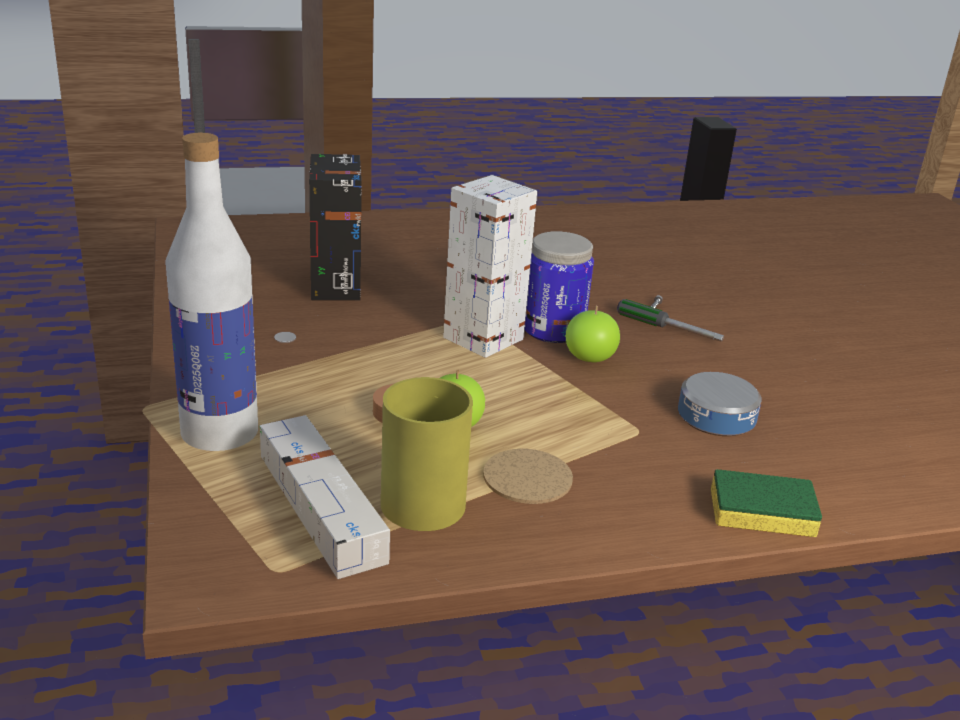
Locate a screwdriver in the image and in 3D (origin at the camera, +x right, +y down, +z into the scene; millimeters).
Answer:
(659, 318), at (226, -52, 1305)

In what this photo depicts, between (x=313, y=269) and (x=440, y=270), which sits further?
(x=440, y=270)

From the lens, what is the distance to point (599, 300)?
54.16 inches

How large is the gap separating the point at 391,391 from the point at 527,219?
0.344 meters

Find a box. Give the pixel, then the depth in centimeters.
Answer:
(488, 264), 116.1 centimeters

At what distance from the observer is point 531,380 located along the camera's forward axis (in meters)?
1.175

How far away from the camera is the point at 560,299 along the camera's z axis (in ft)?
4.020

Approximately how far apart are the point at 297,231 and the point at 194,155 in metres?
0.624

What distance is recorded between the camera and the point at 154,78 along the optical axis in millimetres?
2134

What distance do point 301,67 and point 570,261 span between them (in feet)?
6.142

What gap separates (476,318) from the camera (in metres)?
1.202

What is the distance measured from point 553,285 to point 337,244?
278 millimetres

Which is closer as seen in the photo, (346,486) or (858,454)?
(346,486)

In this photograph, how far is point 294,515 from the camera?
933mm

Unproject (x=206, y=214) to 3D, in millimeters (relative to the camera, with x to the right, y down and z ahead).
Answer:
(-242, -129, 920)

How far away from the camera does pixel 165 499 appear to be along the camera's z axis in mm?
942

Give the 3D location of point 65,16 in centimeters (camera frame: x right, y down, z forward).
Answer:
(-81.3, -67.4, 203.6)

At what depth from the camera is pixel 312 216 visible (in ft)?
4.153

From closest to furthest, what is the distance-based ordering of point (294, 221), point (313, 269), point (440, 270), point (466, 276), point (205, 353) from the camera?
point (205, 353) < point (466, 276) < point (313, 269) < point (440, 270) < point (294, 221)
